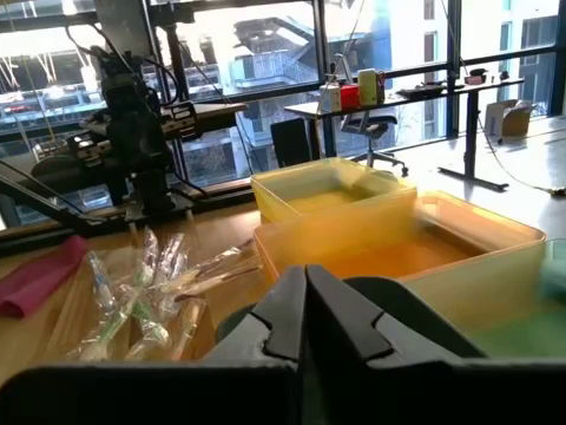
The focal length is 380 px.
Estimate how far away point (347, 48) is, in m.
3.79
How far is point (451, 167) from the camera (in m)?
3.61
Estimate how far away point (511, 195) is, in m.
2.82
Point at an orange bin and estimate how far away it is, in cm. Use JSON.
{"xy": [397, 236], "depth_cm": 54.5}
